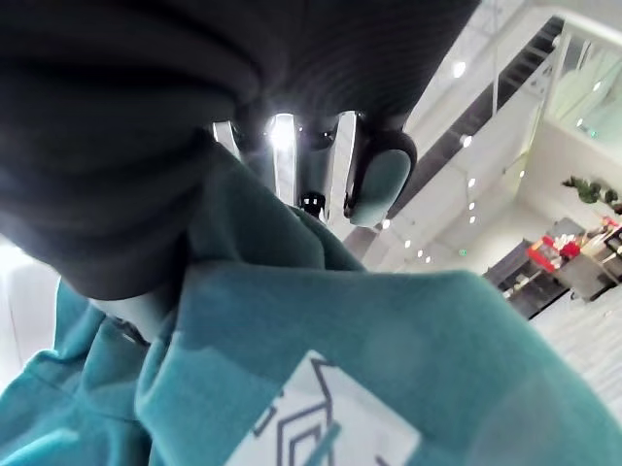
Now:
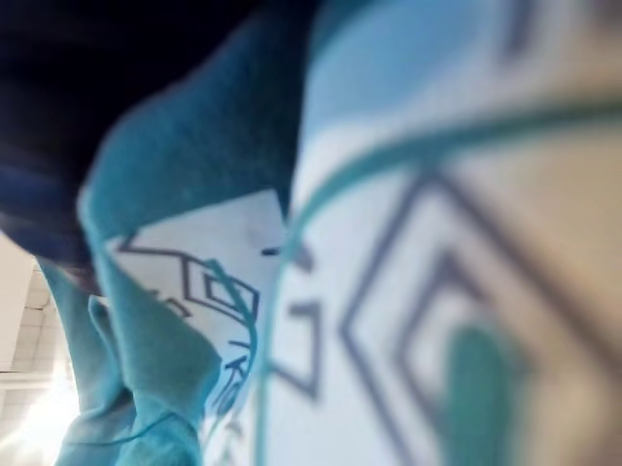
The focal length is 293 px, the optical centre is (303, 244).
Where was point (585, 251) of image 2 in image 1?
out of view
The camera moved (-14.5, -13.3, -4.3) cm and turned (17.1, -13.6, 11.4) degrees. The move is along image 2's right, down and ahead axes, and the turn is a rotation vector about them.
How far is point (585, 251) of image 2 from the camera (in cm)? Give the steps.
Same point in image 1: out of view, so can't triangulate
Estimated depth ≈ 2.9 cm
